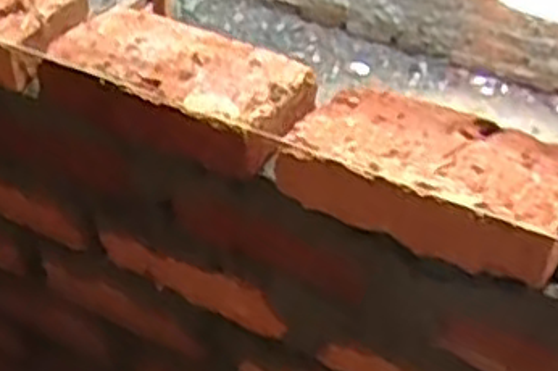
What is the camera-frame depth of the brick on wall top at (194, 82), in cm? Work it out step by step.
Edges: (54, 41), (290, 130)
Actual span across the line of sight ≈ 19.3 cm
Span in pixels = √((290 − 54)² + (130 − 41)²) = 252 px
Focal length ≈ 940 px
Depth = focal length × actual span ÷ span in pixels = 940 × 19.3 ÷ 252 = 72.0 cm
